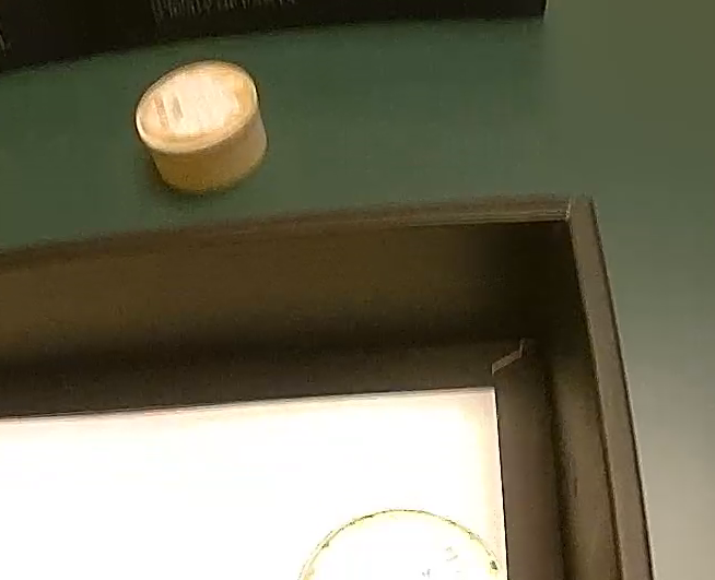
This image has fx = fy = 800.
the spot at (305, 119) depth (cm): 29.2
depth to the mat located at (407, 114) (cm): 28.8
the spot at (510, 60) observed depth (cm): 30.0
